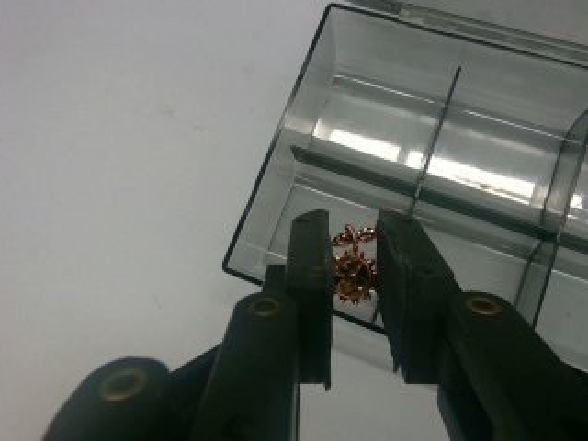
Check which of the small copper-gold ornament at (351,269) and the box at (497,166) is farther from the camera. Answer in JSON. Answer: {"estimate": "box"}
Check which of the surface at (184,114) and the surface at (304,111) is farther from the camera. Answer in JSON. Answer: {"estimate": "surface at (184,114)"}
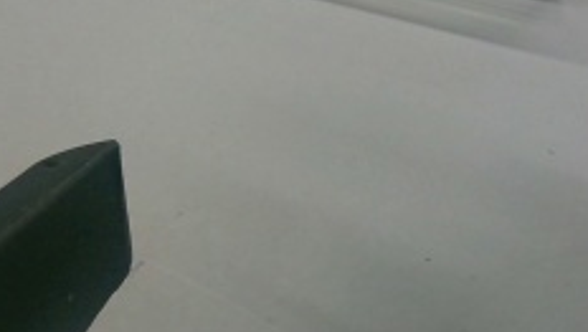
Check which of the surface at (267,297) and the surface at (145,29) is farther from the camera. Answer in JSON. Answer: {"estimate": "surface at (145,29)"}
